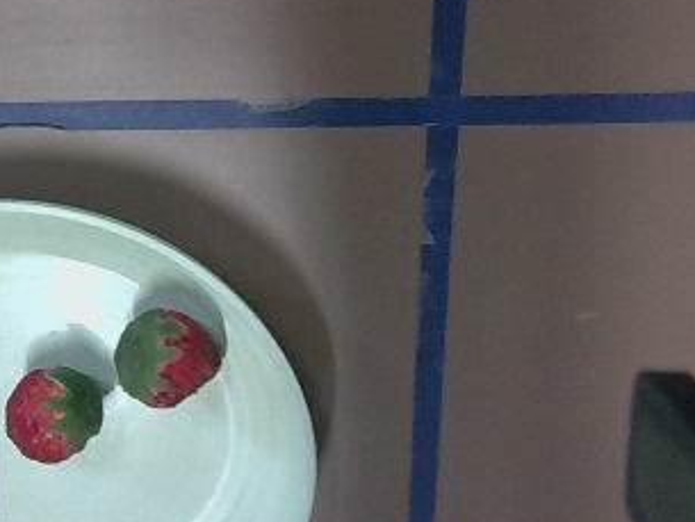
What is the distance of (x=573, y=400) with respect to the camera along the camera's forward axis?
1.255 feet

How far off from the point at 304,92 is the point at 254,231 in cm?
5.1

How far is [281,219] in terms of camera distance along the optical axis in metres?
0.345

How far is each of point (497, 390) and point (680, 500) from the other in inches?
9.59

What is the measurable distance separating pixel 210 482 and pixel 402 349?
3.28 inches

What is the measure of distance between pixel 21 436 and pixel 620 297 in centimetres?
20.1

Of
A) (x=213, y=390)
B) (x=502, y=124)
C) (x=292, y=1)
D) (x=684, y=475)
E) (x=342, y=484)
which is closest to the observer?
(x=684, y=475)

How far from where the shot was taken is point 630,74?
0.327 m

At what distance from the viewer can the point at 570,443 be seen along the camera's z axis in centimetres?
39.1

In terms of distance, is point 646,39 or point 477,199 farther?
point 477,199

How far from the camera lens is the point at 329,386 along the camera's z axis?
14.84 inches

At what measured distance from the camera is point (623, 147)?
33.8 centimetres

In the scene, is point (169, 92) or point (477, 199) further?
point (477, 199)

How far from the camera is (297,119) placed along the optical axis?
1.080 ft

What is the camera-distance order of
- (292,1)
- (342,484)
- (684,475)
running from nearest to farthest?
(684,475) < (292,1) < (342,484)

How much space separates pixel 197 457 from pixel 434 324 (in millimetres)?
96

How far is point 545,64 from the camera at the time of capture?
1.064 feet

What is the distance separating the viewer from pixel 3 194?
337 mm

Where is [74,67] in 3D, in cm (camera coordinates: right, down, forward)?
(-8.4, -5.9, 31.8)

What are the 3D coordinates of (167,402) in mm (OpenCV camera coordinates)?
(-57, 45, 340)

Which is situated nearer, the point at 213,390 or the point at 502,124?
the point at 502,124

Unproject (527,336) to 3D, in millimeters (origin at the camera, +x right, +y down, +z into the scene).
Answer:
(59, 25, 370)

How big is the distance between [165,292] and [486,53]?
0.413ft
